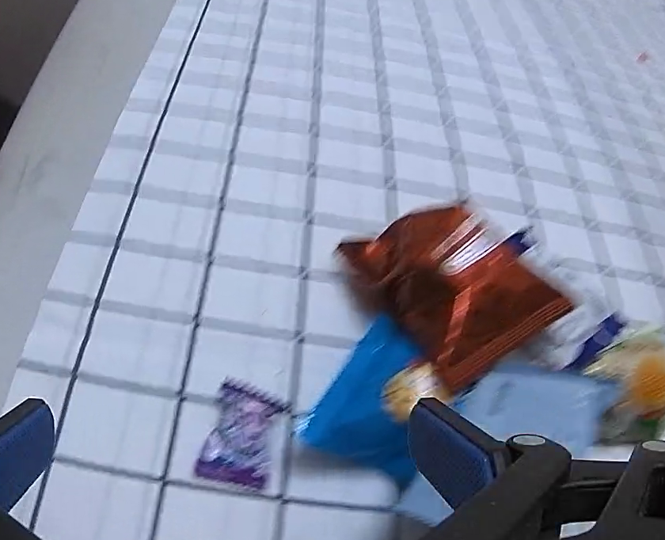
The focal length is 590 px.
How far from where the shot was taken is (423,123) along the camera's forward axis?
396 millimetres

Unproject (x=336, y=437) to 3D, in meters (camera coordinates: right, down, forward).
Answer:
(0.003, 0.064, 0.221)

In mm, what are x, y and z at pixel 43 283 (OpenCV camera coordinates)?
(-137, 7, 260)

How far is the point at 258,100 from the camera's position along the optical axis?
377 millimetres

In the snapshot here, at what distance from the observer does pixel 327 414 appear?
22.5cm

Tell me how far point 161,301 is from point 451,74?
30.2 centimetres

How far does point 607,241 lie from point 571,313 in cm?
10.1

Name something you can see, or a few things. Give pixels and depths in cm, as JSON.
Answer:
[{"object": "purple sweet", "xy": [238, 434], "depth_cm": 23.1}]

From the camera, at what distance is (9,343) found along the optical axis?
0.778 ft

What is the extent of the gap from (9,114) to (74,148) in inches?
22.62

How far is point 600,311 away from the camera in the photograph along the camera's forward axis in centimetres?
30.3

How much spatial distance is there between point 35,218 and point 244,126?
0.14 metres

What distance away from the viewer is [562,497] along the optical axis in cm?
8.6

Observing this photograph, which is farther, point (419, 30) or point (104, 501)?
point (419, 30)

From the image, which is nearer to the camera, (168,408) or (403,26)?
(168,408)

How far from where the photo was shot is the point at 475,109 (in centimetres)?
42.2

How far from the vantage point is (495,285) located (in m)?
0.24

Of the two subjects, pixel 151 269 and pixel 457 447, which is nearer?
pixel 457 447
